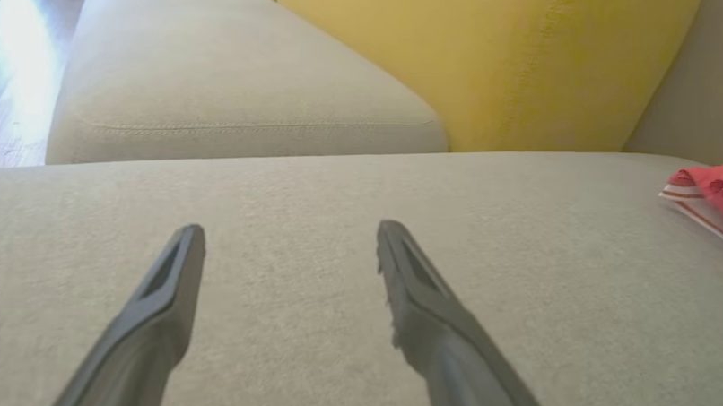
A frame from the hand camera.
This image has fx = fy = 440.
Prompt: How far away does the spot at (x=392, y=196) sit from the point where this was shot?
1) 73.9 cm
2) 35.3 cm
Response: 2

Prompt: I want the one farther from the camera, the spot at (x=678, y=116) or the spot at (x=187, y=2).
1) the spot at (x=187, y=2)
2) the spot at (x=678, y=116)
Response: 1

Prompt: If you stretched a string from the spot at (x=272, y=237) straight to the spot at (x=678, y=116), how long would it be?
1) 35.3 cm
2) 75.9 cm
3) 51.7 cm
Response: 2

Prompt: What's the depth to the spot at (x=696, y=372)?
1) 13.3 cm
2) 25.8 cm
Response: 2

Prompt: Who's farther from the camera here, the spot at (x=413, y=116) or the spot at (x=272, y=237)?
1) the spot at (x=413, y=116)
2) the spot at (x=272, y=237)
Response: 1

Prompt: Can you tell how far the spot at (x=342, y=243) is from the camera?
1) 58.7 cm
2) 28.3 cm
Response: 2

